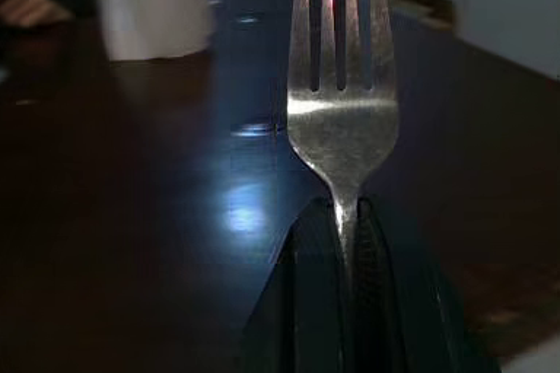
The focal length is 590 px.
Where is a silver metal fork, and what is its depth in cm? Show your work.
Location: (340, 121)
Opposite edges: (288, 107), (397, 107)
Span in the image = 397 − 288 = 109 px
True span ≈ 2.3 cm
Depth = focal length × true span ÷ span in the image = 590 × 2.3 ÷ 109 = 12.4 cm
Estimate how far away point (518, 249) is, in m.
0.326
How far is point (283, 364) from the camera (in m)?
0.072
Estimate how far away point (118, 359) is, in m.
0.263
